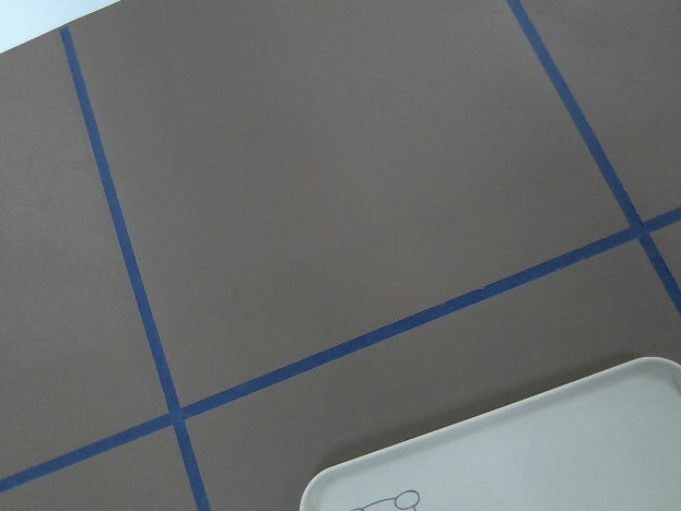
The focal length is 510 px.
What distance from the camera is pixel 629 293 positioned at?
1.292 feet

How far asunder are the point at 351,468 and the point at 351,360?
0.081m

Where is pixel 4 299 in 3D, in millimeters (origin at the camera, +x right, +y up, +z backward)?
(-302, -40, -455)

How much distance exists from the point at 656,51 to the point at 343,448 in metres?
0.420

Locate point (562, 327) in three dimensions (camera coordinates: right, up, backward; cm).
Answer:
(17.2, -5.6, -39.5)

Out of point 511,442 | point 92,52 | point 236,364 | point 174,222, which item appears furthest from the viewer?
point 92,52

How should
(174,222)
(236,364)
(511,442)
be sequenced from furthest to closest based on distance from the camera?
1. (174,222)
2. (236,364)
3. (511,442)

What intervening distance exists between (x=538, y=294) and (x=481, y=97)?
0.576 feet

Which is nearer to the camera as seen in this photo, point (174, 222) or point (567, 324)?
point (567, 324)

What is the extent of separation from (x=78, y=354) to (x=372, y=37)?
38.3 cm

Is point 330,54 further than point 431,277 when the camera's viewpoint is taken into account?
Yes

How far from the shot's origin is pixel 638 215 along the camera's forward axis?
0.405 meters

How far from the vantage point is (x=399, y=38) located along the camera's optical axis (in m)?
0.462

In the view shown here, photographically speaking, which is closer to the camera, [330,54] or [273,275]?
[273,275]

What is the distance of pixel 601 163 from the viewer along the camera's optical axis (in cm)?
41.7

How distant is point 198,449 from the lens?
0.408 metres

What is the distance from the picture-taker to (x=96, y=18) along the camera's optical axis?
50.8 cm

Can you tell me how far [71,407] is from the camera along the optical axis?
42.7cm

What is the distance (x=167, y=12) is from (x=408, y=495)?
48.8cm

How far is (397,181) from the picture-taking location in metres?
0.435

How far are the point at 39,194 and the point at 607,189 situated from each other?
50.0 cm

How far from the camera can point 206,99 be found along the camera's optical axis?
47.3 cm

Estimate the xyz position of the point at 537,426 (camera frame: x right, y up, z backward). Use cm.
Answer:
(14.7, -12.8, -38.0)
